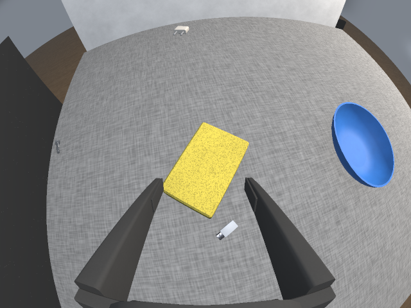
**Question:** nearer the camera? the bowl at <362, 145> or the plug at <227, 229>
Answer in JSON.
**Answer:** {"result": "plug"}

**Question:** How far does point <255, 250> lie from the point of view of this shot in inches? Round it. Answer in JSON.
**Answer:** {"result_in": 7}

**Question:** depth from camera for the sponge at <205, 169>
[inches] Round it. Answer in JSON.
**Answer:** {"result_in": 8}

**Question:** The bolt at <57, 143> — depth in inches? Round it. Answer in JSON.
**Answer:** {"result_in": 10}

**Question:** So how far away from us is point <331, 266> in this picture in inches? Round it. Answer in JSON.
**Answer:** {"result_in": 6}

